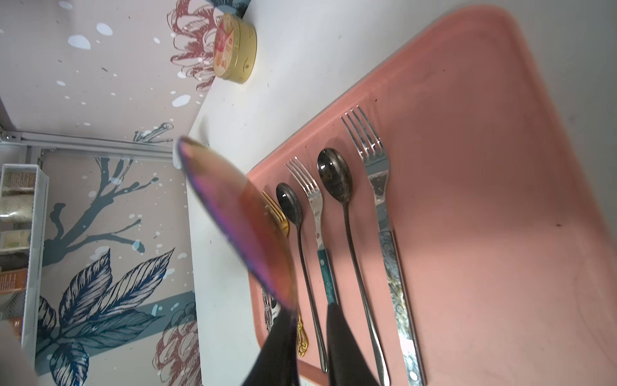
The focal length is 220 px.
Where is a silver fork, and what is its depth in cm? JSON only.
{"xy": [299, 170], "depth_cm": 28.4}
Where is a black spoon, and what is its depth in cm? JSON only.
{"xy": [286, 195], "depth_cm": 27.3}
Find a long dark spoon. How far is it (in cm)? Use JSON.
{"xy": [333, 168], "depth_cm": 21.4}
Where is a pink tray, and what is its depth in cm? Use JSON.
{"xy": [508, 253], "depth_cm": 13.4}
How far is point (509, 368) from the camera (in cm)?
13.4
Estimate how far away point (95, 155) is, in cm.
67.9
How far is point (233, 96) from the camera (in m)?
0.448
